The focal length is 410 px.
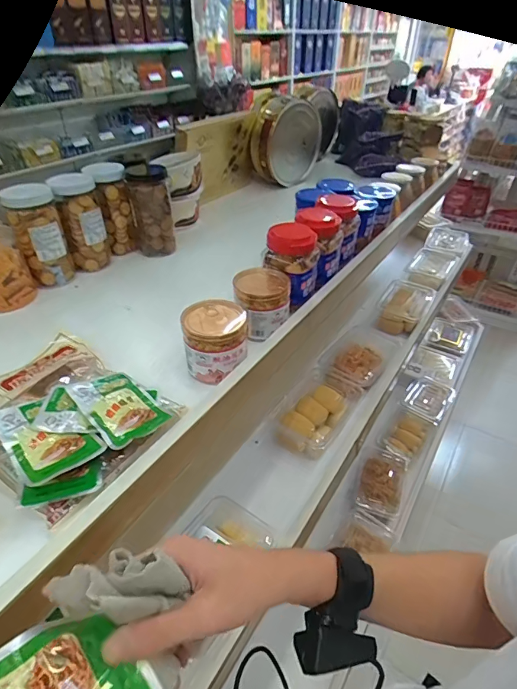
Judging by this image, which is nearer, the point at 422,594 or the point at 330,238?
the point at 422,594

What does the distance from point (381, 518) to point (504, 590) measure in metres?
0.832

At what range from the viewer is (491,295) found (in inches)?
94.44

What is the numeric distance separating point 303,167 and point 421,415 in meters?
1.023

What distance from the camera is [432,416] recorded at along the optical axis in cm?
135.9

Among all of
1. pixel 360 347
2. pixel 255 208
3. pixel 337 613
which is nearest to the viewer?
pixel 337 613

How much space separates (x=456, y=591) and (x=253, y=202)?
4.015ft

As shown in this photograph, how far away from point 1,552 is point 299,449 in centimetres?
56.2

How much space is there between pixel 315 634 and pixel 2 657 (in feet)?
0.729

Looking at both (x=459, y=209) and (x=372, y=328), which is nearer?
(x=372, y=328)

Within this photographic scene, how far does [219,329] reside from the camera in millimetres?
602

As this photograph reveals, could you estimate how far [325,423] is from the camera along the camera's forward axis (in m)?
0.885

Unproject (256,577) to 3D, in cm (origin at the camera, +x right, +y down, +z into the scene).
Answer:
(-0.2, 18.2, 31.7)

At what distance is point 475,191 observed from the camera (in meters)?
2.295

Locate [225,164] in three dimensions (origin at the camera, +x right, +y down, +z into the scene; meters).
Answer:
(-0.110, -0.606, 1.366)

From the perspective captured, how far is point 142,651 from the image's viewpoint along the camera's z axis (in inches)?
10.46

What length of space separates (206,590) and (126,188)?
0.905m

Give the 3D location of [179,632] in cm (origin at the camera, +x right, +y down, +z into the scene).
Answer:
(-5.3, 19.4, 27.4)

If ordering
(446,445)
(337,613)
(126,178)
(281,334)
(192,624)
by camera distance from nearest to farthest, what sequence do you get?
(192,624) < (337,613) < (281,334) < (126,178) < (446,445)

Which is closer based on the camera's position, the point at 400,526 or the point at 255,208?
the point at 400,526

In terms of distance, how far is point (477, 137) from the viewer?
6.613ft

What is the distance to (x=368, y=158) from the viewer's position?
1527 mm

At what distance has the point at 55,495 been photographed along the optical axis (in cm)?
44.7
